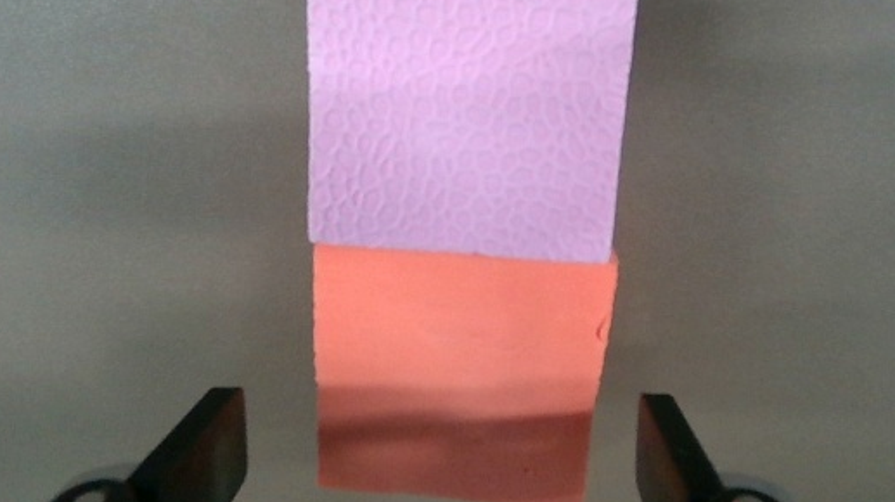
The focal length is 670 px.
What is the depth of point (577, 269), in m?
0.132
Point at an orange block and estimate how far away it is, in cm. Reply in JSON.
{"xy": [459, 383], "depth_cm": 14.0}
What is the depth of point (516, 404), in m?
0.141
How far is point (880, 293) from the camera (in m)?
0.191
